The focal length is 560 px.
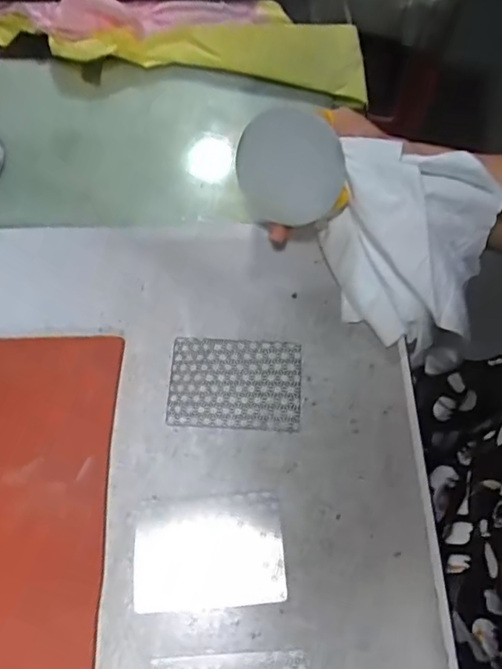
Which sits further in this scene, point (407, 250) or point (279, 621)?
point (407, 250)

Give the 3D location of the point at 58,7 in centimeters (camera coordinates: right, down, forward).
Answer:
(-17.0, -28.8, 49.3)

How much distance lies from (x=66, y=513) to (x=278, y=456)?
13.3 cm

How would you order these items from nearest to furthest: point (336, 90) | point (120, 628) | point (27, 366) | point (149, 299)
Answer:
point (120, 628) → point (27, 366) → point (149, 299) → point (336, 90)

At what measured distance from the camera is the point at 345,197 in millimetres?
379

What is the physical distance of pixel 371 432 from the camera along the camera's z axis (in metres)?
0.362

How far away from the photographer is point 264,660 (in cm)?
30.8

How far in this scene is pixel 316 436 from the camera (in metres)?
0.360

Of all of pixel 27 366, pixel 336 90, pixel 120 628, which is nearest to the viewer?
pixel 120 628

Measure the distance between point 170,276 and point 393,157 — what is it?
0.573ft

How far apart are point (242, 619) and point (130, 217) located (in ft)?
1.030

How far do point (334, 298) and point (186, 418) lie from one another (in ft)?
0.445

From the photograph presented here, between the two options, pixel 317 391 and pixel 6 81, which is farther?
pixel 6 81

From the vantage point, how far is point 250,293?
15.79 inches

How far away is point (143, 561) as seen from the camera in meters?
0.330

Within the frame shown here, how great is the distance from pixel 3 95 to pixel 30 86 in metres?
0.026

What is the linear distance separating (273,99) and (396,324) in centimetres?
24.3

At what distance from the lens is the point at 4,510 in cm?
33.4

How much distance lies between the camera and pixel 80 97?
488 millimetres

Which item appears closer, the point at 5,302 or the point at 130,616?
the point at 130,616

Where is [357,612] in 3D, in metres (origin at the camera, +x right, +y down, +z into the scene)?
(0.061, 0.160, 0.318)

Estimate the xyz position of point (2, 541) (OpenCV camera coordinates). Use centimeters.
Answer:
(-14.7, 12.2, 32.9)

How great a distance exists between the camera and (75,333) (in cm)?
38.9
